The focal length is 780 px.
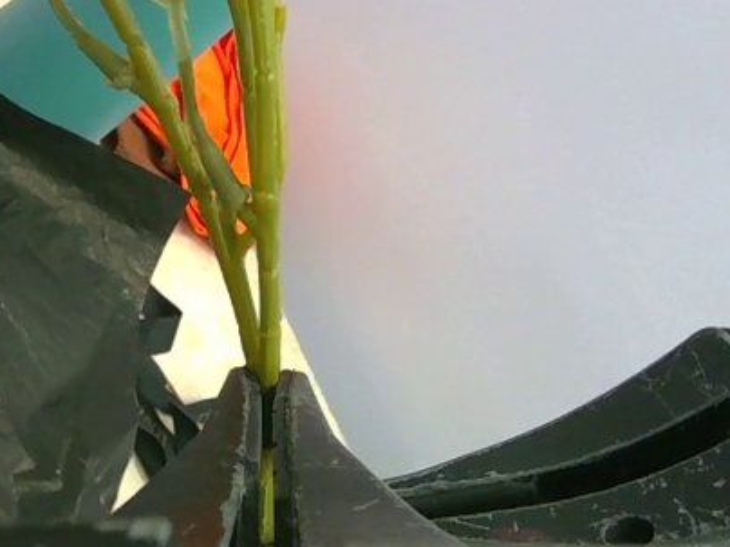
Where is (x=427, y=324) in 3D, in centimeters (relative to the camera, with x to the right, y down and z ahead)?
(5.9, 5.1, 79.9)

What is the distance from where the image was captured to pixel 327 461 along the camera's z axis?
98 mm

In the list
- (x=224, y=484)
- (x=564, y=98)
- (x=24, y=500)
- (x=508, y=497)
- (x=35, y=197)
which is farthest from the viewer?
(x=564, y=98)

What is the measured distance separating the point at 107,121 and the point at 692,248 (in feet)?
1.753

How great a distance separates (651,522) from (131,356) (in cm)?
35.3

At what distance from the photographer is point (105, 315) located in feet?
1.489

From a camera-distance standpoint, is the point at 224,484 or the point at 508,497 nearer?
the point at 224,484

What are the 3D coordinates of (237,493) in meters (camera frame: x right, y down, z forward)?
(-0.015, 0.025, 0.086)

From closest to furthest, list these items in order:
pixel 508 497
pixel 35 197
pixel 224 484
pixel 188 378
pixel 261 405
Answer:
pixel 224 484 < pixel 261 405 < pixel 508 497 < pixel 35 197 < pixel 188 378

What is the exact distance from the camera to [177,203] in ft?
1.569

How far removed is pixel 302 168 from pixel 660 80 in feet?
1.144

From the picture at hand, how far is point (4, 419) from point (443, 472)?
10.41 inches

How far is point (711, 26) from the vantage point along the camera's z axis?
2.403 ft

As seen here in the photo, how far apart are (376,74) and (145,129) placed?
265mm

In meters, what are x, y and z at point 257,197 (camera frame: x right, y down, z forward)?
(-0.018, -0.012, 0.124)

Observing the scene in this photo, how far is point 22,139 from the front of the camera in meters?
0.433

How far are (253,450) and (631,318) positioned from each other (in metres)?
0.699

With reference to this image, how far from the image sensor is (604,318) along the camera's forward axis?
0.758 metres

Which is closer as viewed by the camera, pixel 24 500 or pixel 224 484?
pixel 224 484

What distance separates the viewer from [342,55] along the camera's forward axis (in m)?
0.819

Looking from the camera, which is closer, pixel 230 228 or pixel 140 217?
pixel 230 228

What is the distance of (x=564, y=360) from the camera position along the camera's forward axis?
0.767 m

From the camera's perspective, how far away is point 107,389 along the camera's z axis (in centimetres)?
43.1
